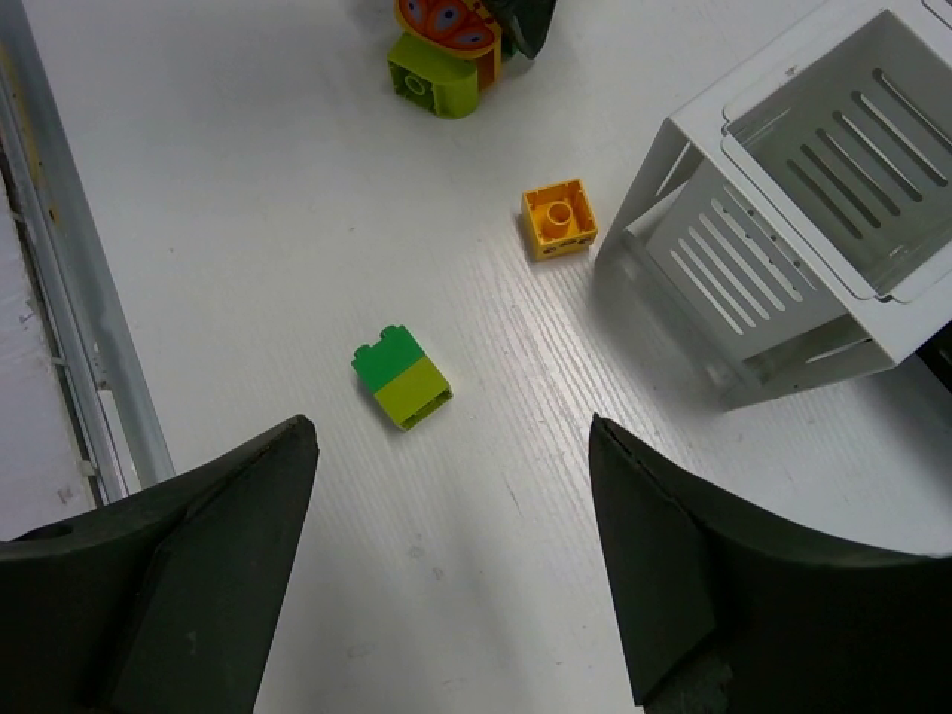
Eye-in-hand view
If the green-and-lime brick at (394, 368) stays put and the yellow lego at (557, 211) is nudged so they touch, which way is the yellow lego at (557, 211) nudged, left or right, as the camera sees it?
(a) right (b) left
(b)
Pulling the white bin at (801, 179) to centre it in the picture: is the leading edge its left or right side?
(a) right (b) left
(b)
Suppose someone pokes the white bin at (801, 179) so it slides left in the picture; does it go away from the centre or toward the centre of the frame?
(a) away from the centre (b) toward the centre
(b)
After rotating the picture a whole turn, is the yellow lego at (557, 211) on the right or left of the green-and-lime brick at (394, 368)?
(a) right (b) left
(a)
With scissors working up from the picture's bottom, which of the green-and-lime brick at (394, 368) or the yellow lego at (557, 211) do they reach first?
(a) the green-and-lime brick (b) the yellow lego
(a)
